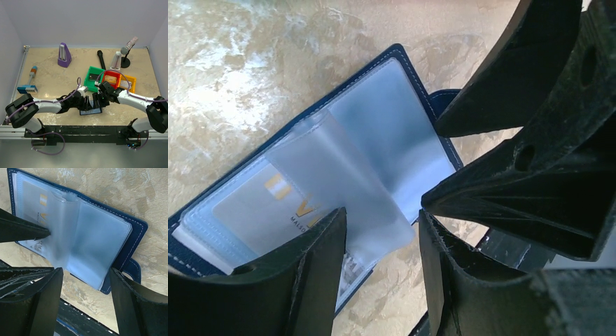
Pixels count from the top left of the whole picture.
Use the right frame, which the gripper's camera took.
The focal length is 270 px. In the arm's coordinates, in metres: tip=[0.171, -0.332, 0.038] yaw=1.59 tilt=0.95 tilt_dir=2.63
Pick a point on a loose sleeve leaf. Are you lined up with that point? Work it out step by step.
Loose sleeve leaf: pixel (350, 189)
Where the gripper would land if lowered straight down: (370, 211)
Gap right in the picture ≈ -0.013 m
Gap up in the picture ≈ 0.014 m
Picture right, in the arm's axes = (cos(yaw), sin(yaw)) = (cos(1.59), sin(1.59)) = (-0.019, 1.000)
Picture up, in the arm's axes = (-sin(yaw), cos(yaw)) = (-1.000, -0.019)
Move = gap right × picture right + gap up × picture up = -0.013 × (-0.019, 1.000) + 0.014 × (-1.000, -0.019) = (-0.014, -0.013) m
Goal = tip + move = (0.171, -0.332) + (-0.014, -0.013) = (0.157, -0.345) m
Length of the move = √((-0.014)² + (-0.013)²) = 0.019 m
Lined up (within 0.02 m)? 0.019 < 0.02, so yes
